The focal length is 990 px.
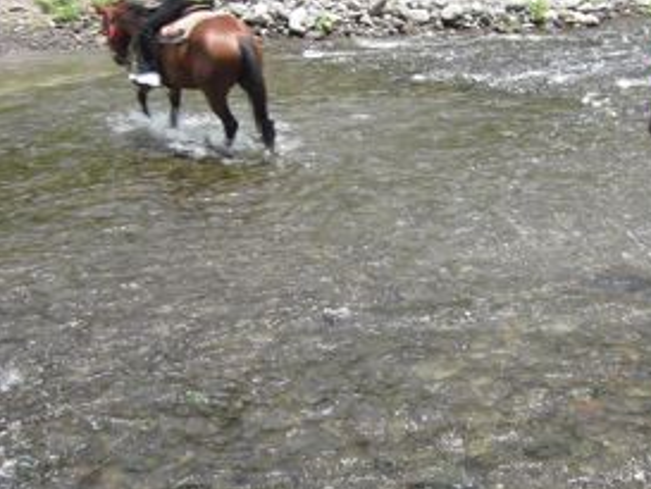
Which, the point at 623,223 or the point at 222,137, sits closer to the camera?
the point at 623,223

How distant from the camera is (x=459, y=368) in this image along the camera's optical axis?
19.8 feet

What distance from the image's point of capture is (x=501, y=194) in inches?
362

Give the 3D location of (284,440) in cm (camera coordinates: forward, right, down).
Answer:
(541, -22, 106)

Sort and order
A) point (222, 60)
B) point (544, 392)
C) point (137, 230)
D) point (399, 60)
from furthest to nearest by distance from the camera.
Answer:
1. point (399, 60)
2. point (222, 60)
3. point (137, 230)
4. point (544, 392)

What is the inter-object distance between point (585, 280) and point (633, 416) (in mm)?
2000

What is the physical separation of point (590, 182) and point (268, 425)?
16.5 feet

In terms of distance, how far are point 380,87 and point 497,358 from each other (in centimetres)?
818

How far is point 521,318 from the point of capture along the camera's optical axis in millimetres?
6656

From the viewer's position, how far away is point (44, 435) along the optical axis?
5623 mm

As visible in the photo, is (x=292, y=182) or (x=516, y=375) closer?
(x=516, y=375)

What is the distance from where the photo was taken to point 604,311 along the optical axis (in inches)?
262

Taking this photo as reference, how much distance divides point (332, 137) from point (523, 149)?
7.34ft

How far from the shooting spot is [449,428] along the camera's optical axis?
212 inches

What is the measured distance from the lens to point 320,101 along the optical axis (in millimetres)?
13222

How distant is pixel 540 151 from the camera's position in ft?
34.1

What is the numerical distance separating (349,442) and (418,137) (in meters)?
6.37

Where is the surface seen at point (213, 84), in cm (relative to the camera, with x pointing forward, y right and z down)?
(1085, -121, -174)

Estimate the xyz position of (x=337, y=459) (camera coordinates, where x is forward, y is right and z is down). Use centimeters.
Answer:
(517, 7, 112)

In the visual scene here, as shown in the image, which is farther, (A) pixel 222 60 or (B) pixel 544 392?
(A) pixel 222 60

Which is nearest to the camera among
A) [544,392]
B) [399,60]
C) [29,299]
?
[544,392]

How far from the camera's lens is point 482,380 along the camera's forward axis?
5871 millimetres

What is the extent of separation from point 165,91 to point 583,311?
29.3ft
